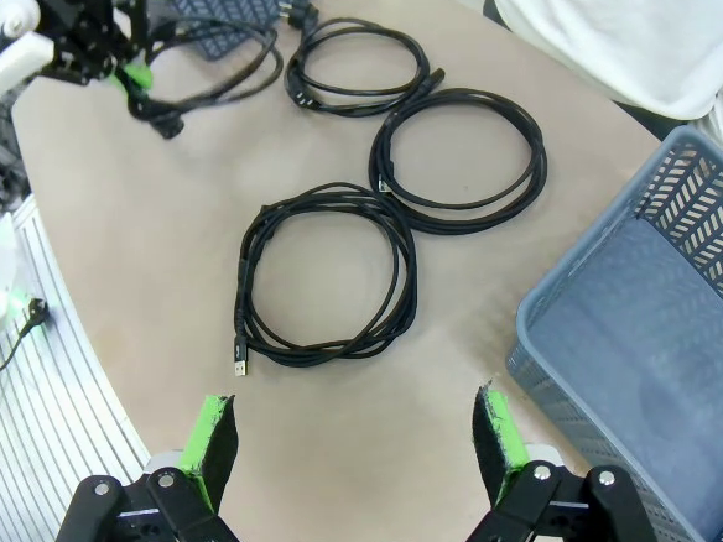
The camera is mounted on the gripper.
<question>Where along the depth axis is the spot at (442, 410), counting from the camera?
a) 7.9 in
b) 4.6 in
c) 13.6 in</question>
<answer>c</answer>
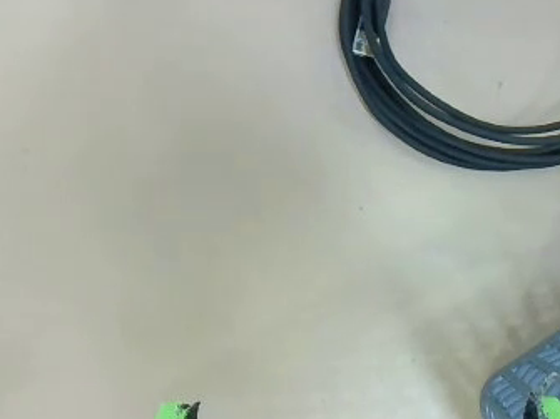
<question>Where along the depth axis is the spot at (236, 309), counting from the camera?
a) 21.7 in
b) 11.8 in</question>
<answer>b</answer>
